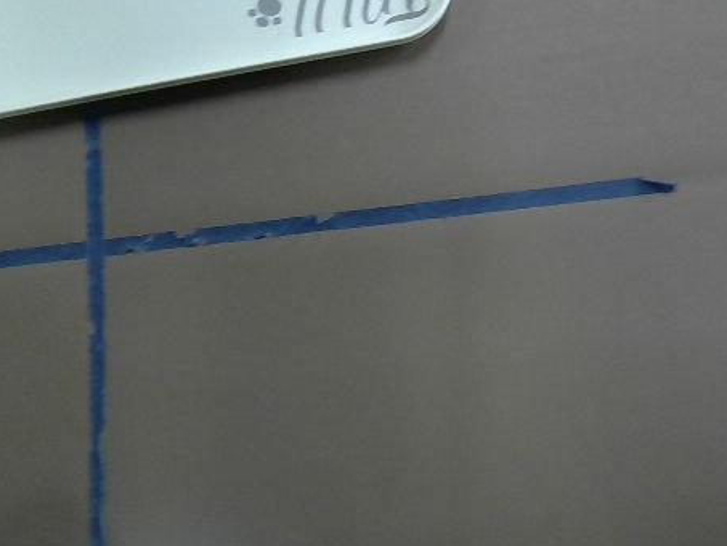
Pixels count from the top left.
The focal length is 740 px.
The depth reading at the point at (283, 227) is 41.7 centimetres.
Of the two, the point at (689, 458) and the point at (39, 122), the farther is the point at (39, 122).
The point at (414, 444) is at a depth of 39.3 centimetres.
